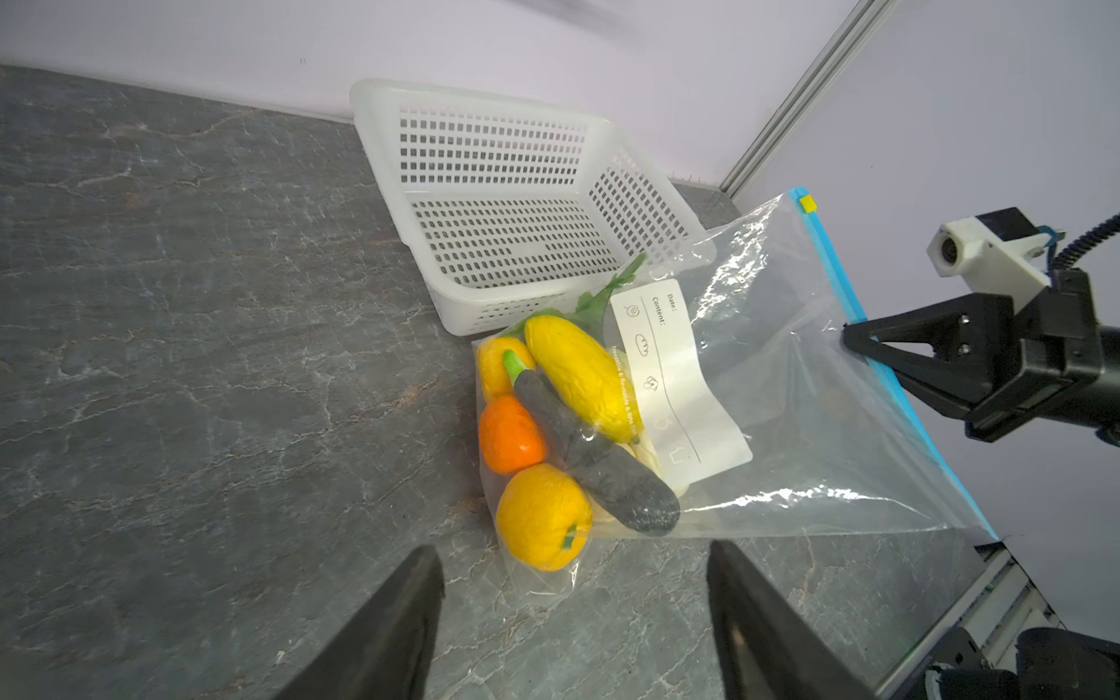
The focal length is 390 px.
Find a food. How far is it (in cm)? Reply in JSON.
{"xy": [581, 375], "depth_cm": 25.8}
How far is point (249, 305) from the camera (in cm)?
32.8
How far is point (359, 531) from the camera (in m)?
0.28
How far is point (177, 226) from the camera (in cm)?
34.1
